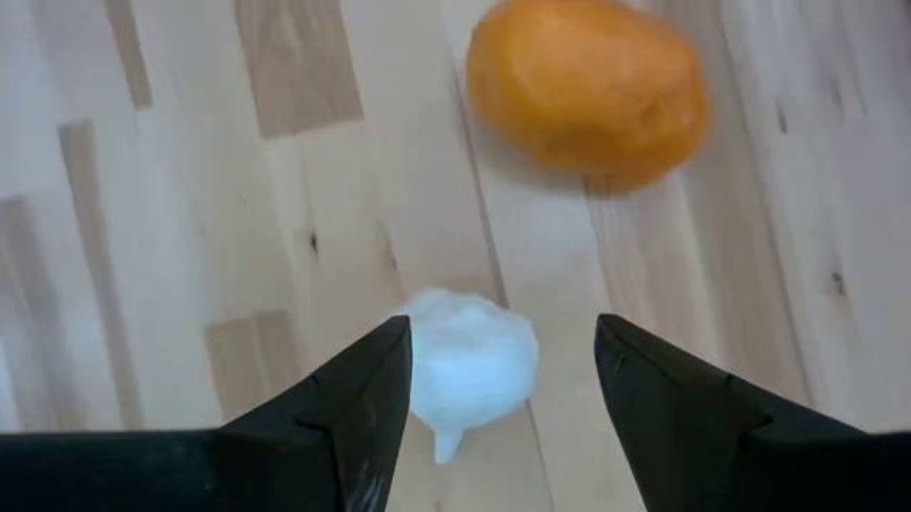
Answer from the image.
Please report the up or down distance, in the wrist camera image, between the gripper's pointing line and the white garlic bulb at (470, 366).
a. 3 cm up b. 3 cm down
b. 3 cm down
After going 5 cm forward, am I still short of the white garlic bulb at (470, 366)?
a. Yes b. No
b. No
